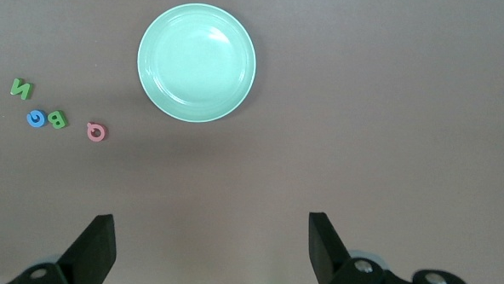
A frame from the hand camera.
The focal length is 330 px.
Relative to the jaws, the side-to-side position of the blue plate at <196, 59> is 0.050 m to the left.
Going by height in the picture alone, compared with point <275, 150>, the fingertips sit lower.
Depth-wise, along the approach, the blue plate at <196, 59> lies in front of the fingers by 0.419 m.
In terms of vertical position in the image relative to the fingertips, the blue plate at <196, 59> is further up.
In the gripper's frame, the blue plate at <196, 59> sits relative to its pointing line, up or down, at 0.081 m up.
